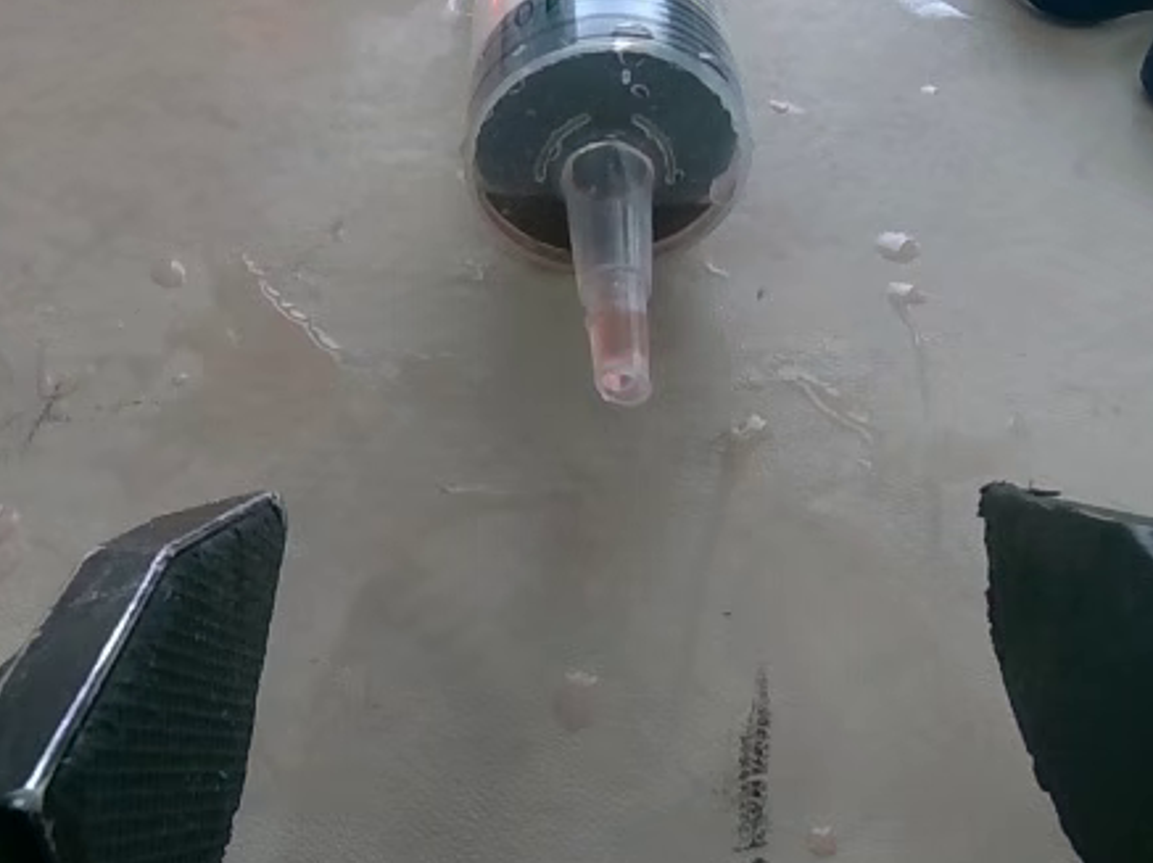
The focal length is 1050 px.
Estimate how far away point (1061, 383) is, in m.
0.14
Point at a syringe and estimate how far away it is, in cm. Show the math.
Pixel: (608, 106)
Opposite edges: (470, 124), (745, 124)
Size in the image = 745 - 470 = 275 px
Real size ≈ 3.5 cm
Distance from the camera = focal length · real size / size in the image = 1050 · 3.5 / 275 = 13.4 cm
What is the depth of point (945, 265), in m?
0.15
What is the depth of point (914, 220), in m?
0.16
